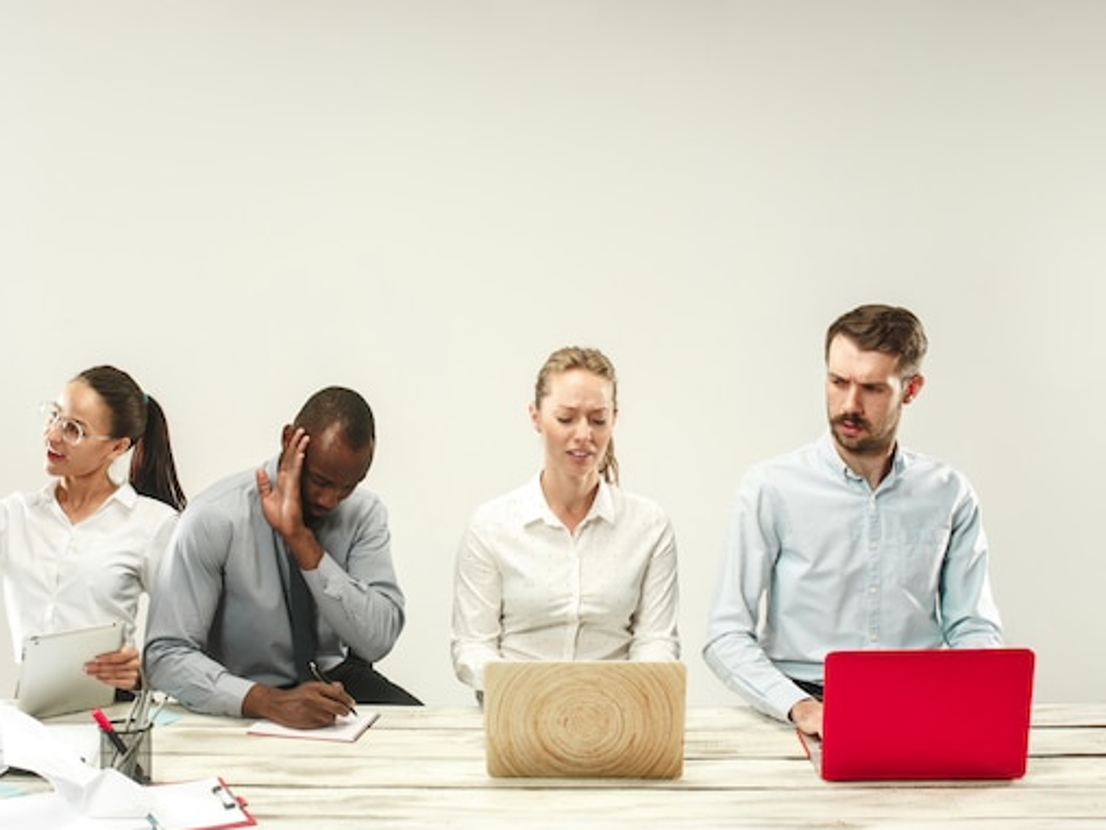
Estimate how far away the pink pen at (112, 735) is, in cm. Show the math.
Edges: (101, 709), (113, 761)
True span across the view ≈ 8.7 cm
Span in the image = sqrt((113 - 101)^2 + (761 - 709)^2) = 53 px
Focal length ≈ 1110 px
Distance = focal length * true span / span in the image = 1110 * 8.7 / 53 = 182.2 cm
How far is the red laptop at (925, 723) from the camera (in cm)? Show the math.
Edges: (822, 713), (1032, 712)
True span across the view ≈ 34.6 cm
Span in the image = sqrt((1032 - 822)^2 + (713 - 712)^2) = 210 px
Distance = focal length * true span / span in the image = 1110 * 34.6 / 210 = 182.9 cm
